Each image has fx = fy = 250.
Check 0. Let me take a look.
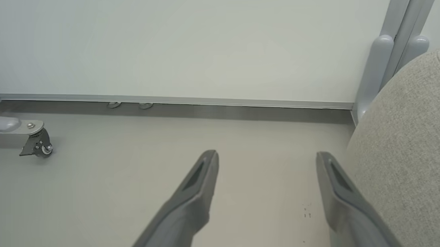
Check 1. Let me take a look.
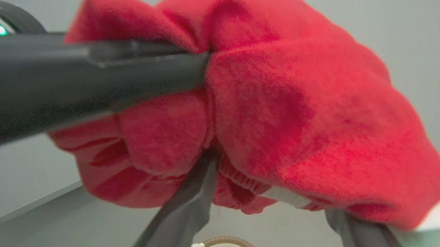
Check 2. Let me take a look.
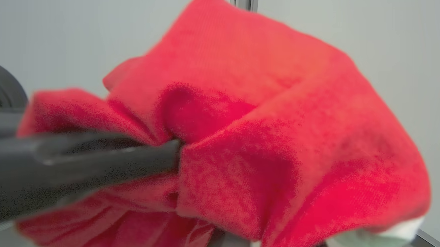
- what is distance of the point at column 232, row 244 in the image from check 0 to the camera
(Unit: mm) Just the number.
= 404
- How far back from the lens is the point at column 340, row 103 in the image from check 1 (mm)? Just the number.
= 68
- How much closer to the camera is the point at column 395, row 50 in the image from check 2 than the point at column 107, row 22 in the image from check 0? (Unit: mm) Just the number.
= 84
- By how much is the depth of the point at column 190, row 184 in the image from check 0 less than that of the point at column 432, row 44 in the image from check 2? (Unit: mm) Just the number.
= 296
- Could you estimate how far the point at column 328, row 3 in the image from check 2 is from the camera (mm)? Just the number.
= 525
